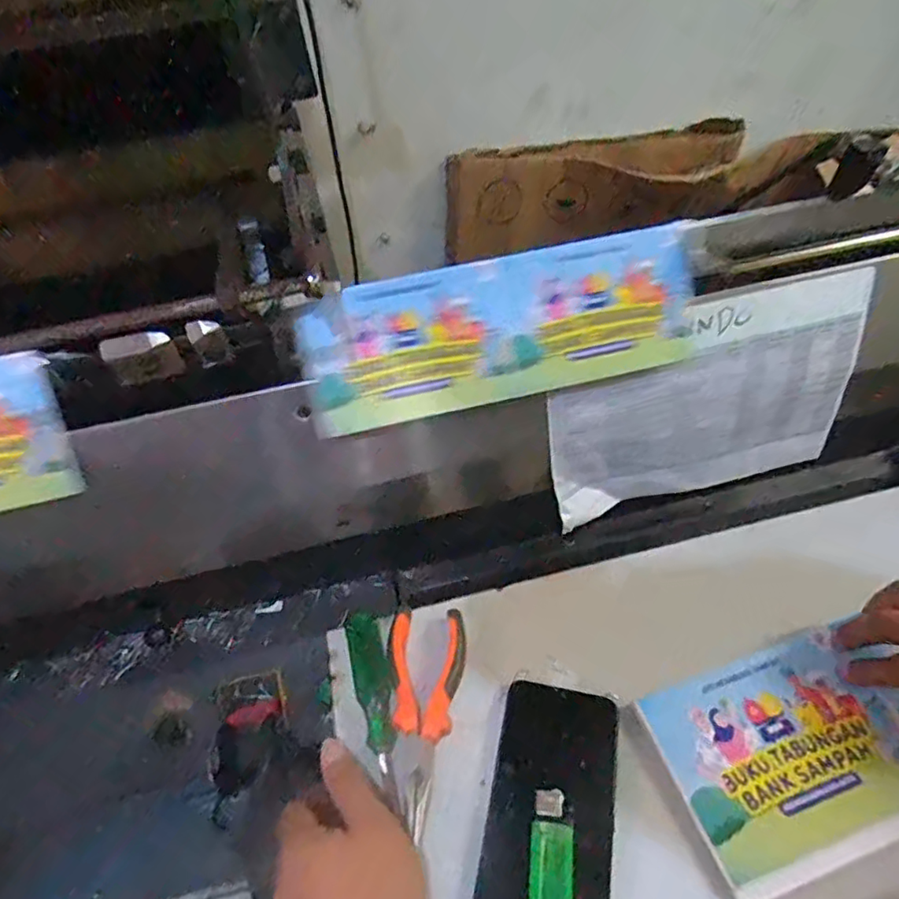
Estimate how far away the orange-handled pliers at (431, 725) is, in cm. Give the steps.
Edge pixels: (409, 612), (409, 833)
Actual size across the view ≈ 15.2 cm
Apparent size = 833 - 612 = 221 px
Focal length ≈ 580 px
Distance = focal length × actual size / apparent size = 580 × 15.2 / 221 = 39.9 cm
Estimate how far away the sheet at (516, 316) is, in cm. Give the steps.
Edge pixels: (304, 371), (691, 288)
Actual size across the view ≈ 31.2 cm
Apparent size = √((691 - 304)² + (371 - 288)²) = 396 px
Distance = focal length × actual size / apparent size = 580 × 31.2 / 396 = 45.7 cm
